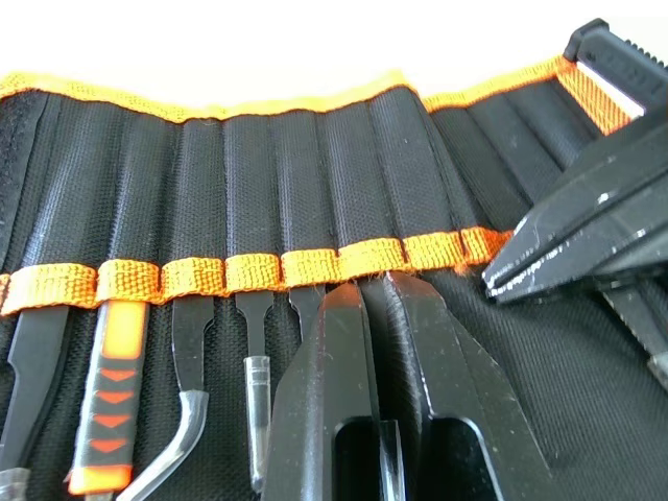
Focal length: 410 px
How far away from the viewer does the tweezers near (389, 466) sit, in cm? Somewhere near 6.8 cm.
How far apart are the tweezers near (389, 466) and the point at (296, 403) in real space, point to point, in cm? Straight line: 2.0 cm.
how far away is the point at (407, 265) from the camera in this shot
Use cm. That's 10.3 cm.
camera to the point at (410, 191) distance pls
Use cm. It's 11.4 cm away.
Roughly how far is the point at (410, 191) from the point at (398, 146) in the actual scene, in cm? I'd say 1.6 cm.
Could you estimate how much farther the point at (259, 114) is from the camera than the point at (216, 357), in cm? It's 4.3 cm deeper.
